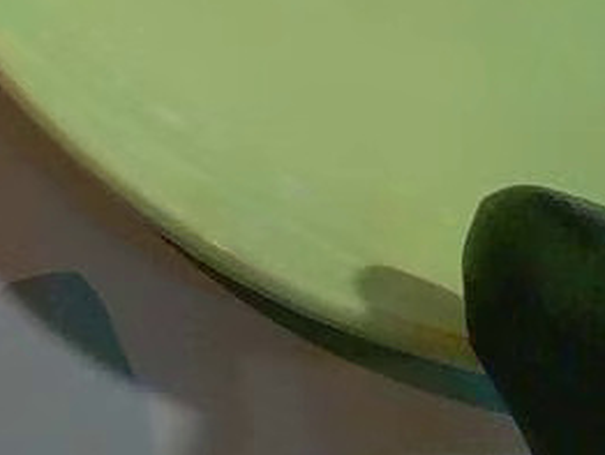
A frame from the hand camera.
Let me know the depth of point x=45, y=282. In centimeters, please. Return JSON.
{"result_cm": 12.2}
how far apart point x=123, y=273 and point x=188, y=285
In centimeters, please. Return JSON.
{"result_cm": 0.9}
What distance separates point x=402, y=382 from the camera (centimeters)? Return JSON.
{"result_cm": 12.4}
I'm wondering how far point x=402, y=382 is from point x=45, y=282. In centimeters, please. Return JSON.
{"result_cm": 4.7}
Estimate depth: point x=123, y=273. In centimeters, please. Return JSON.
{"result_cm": 12.4}
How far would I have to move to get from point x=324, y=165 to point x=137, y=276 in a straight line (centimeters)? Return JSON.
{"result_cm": 3.1}
